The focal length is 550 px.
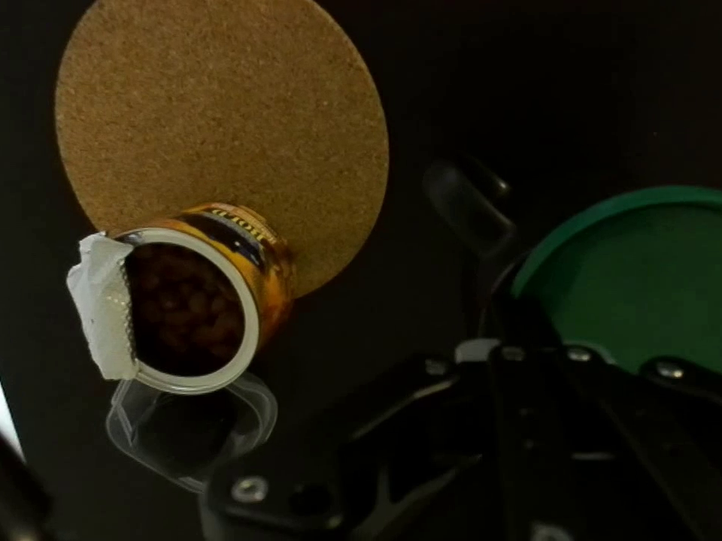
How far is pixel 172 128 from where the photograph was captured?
30.4 cm

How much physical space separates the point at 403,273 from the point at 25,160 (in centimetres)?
22.6

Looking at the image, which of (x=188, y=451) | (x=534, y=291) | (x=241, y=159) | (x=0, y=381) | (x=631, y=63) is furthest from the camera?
(x=0, y=381)

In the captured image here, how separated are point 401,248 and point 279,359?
10.9 centimetres

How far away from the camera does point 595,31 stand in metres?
0.251

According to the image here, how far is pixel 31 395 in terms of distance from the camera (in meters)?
0.402

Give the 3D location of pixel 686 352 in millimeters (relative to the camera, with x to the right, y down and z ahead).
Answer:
(109, 28, 176)

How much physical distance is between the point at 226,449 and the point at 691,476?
0.304 metres

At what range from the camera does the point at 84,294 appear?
270 millimetres

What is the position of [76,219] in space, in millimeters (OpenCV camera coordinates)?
(-167, -30, 343)

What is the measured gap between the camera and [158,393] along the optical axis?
0.332m

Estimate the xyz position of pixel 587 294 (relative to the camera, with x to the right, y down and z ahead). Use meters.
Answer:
(0.071, 0.007, 0.168)

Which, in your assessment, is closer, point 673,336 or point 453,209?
point 673,336

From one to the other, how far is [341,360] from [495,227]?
16.6cm

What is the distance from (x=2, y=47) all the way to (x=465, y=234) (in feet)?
0.900

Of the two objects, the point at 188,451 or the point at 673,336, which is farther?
the point at 188,451

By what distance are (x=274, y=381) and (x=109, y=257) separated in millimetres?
137

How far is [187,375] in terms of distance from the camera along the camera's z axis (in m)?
0.287

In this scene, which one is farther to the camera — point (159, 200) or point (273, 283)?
point (159, 200)

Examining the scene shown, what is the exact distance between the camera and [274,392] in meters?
0.359

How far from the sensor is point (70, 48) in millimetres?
302

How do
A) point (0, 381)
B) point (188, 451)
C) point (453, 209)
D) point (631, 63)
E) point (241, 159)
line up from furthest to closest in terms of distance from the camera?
1. point (0, 381)
2. point (188, 451)
3. point (241, 159)
4. point (631, 63)
5. point (453, 209)

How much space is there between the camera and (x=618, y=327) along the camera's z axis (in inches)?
6.83
